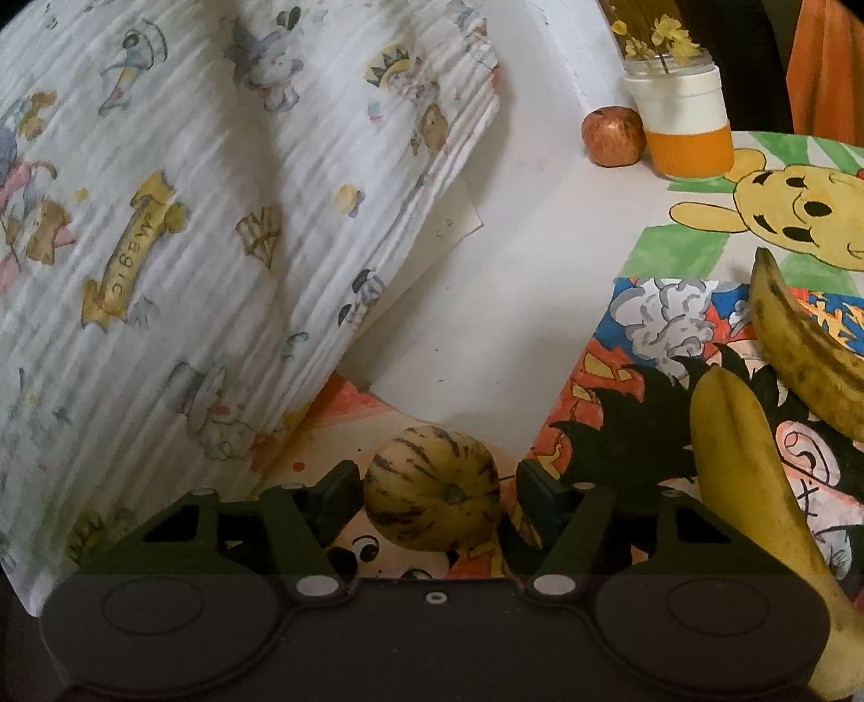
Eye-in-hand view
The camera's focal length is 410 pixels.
To centre the orange-and-white jar by trimming the frame, which side should I trim, left or right?
left

Which half, bottom or top, does the orange-and-white jar occupy after the frame is given a three-quarter turn clockwise?
top

Printing this photo line by line beginning at the top, would the striped fruit at [430, 486] start printing later than the orange-and-white jar?
yes

Were the two exactly the same model, which would appear tinier in this gripper's view, the striped fruit at [430, 486] or the orange-and-white jar?
the orange-and-white jar

